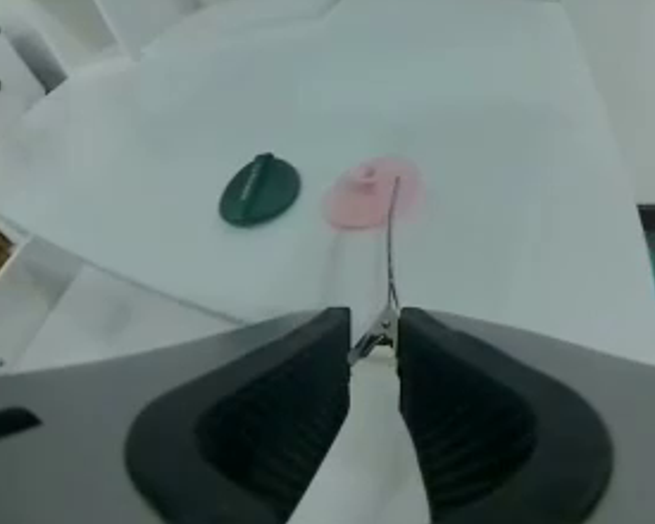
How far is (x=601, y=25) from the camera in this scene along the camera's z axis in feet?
1.346

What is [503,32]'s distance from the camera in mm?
252

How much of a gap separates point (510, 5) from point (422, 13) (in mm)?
100

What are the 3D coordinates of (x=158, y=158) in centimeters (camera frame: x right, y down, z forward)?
(-15.5, -8.5, 30.5)

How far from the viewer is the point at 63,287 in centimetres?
45.0

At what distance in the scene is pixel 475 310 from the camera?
0.487 feet

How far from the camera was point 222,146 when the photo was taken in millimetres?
282

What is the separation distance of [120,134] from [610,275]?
1.489 ft

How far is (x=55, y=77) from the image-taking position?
43.67 inches

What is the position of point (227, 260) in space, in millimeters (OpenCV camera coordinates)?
(-57, 1, 210)

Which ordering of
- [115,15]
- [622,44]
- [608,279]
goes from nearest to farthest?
1. [608,279]
2. [622,44]
3. [115,15]

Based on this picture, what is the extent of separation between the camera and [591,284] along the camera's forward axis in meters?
0.133

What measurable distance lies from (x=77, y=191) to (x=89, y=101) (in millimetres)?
293

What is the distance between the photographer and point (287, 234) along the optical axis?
20.6 centimetres

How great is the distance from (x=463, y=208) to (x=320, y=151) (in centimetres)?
10.9

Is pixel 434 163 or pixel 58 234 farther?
pixel 58 234

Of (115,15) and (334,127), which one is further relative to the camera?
(115,15)

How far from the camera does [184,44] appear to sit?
0.505 metres

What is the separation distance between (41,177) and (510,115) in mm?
500

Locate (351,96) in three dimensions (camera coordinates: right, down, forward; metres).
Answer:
(0.017, -0.130, 0.264)

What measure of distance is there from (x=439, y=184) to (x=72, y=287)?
1.588 feet

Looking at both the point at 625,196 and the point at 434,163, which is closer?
the point at 625,196

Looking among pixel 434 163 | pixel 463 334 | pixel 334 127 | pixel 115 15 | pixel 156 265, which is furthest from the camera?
pixel 115 15
